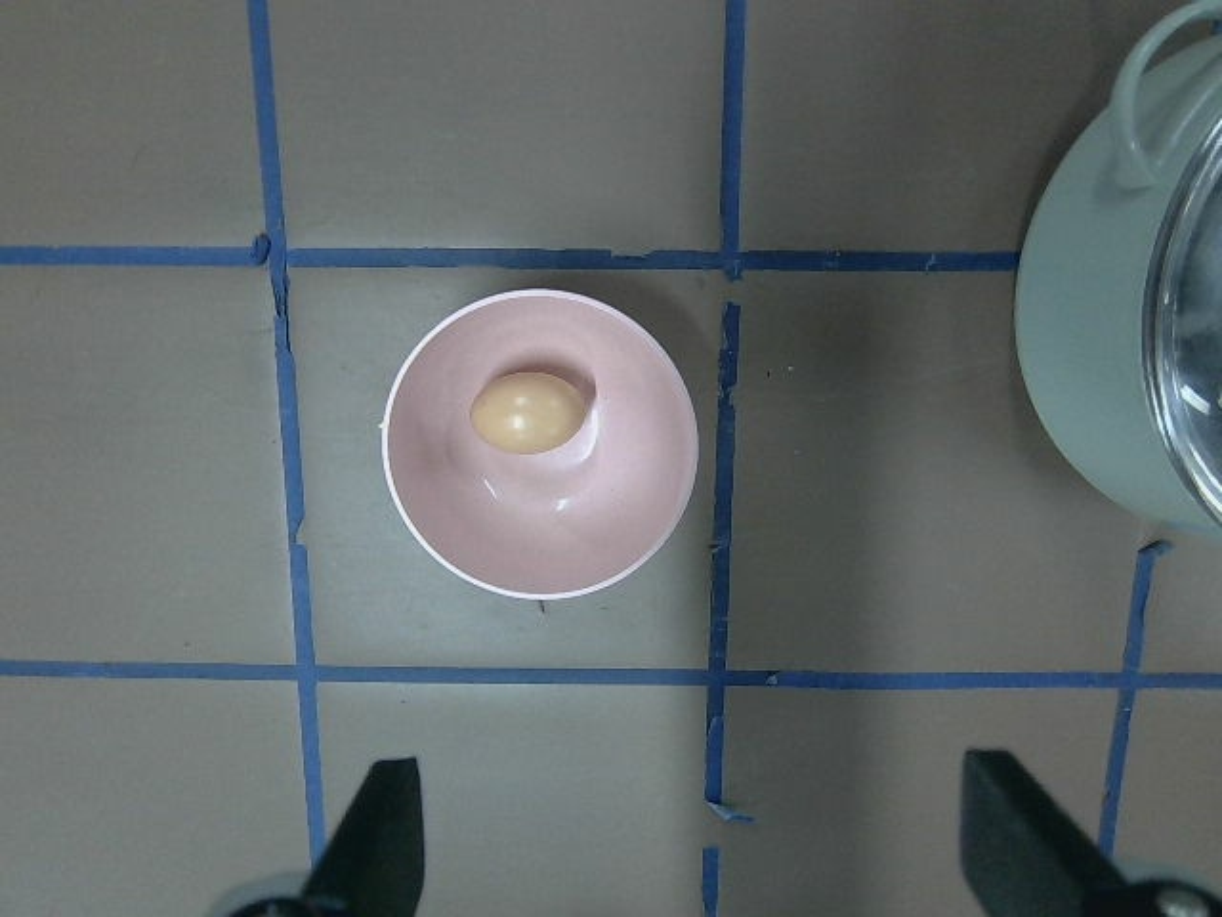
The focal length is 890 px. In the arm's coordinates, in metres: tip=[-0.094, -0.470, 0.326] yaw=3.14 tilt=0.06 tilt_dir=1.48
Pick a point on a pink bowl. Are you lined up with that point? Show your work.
Pink bowl: pixel (558, 524)
Spot straight below the gripper: (647, 475)
Error right in the image ≈ -0.047 m
Error up in the image ≈ -0.028 m
Image right, in the arm's axes = (cos(yaw), sin(yaw)) = (cos(3.14), sin(3.14)) = (-1.000, 0.002)
Image up, in the arm's axes = (-sin(yaw), cos(yaw)) = (-0.002, -1.000)
Move = error right × image right + error up × image up = -0.047 × (-1.000, 0.002) + (-0.028) × (-0.002, -1.000) = (0.047, 0.028) m
New position = tip + move = (-0.094, -0.470) + (0.047, 0.028) = (-0.047, -0.442) m
Distance to move = √(0.047² + 0.028²) = 0.055 m
Lined up (within 0.02 m)? 0.055 ≥ 0.02, so no
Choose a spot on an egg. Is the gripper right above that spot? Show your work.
Egg: pixel (527, 411)
Spot straight below the gripper: (647, 475)
Error right in the image ≈ -0.059 m
Error up in the image ≈ 0.035 m
Image right, in the arm's axes = (cos(yaw), sin(yaw)) = (cos(3.14), sin(3.14)) = (-1.000, 0.002)
Image up, in the arm's axes = (-sin(yaw), cos(yaw)) = (-0.002, -1.000)
Move = error right × image right + error up × image up = -0.059 × (-1.000, 0.002) + 0.035 × (-0.002, -1.000) = (0.059, -0.035) m
New position = tip + move = (-0.094, -0.470) + (0.059, -0.035) = (-0.035, -0.505) m
Distance to move = √(0.059² + (-0.035)²) = 0.069 m
Lined up (within 0.02 m)? 0.069 ≥ 0.02, so no
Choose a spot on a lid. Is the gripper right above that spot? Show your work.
Lid: pixel (1186, 281)
Spot straight below the gripper: (647, 475)
Error right in the image ≈ 0.212 m
Error up in the image ≈ 0.090 m
Image right, in the arm's axes = (cos(yaw), sin(yaw)) = (cos(3.14), sin(3.14)) = (-1.000, 0.002)
Image up, in the arm's axes = (-sin(yaw), cos(yaw)) = (-0.002, -1.000)
Move = error right × image right + error up × image up = 0.212 × (-1.000, 0.002) + 0.090 × (-0.002, -1.000) = (-0.212, -0.090) m
New position = tip + move = (-0.094, -0.470) + (-0.212, -0.090) = (-0.306, -0.560) m
Distance to move = √((-0.212)² + (-0.090)²) = 0.230 m
Lined up (within 0.02 m)? 0.230 ≥ 0.02, so no
